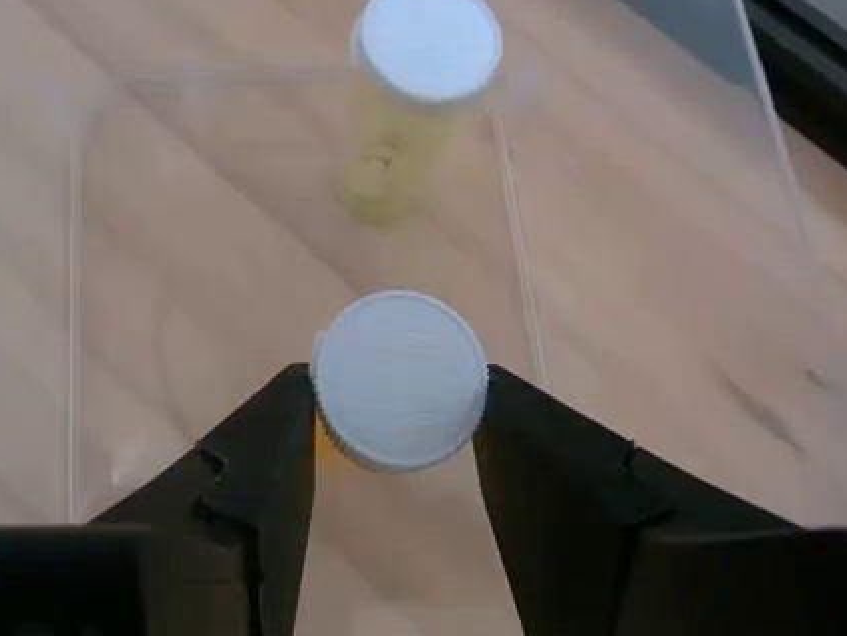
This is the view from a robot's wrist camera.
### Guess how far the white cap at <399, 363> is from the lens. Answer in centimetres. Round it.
9 centimetres

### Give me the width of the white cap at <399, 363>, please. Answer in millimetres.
24 millimetres

